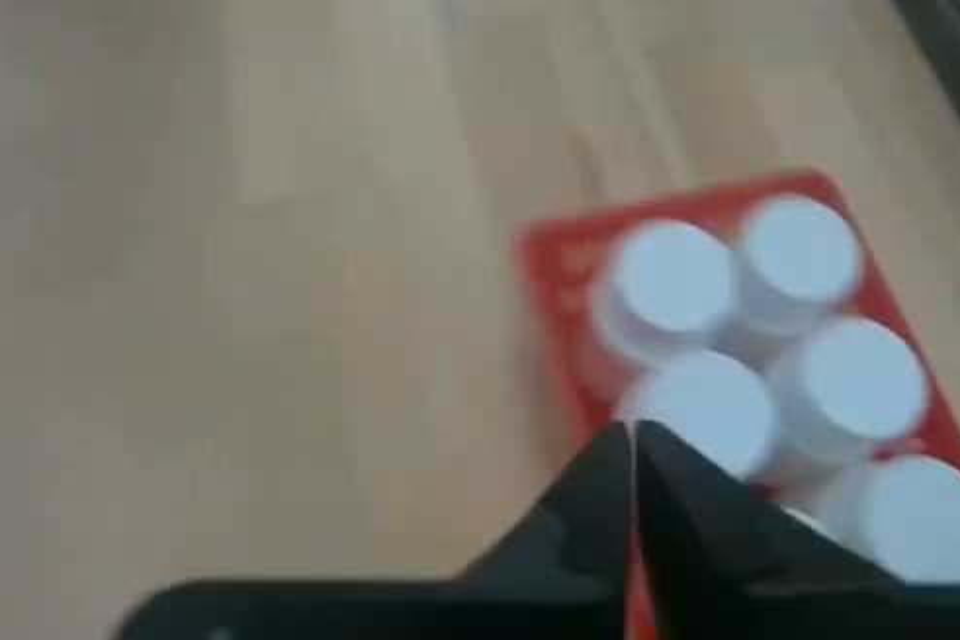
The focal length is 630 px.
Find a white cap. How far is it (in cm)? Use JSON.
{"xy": [706, 398], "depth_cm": 16.3}
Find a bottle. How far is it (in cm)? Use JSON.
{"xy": [663, 290], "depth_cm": 17.3}
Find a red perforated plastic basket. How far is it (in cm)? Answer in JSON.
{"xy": [564, 251], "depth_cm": 20.3}
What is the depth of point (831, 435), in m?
0.17
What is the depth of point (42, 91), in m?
0.26
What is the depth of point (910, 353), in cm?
17.3
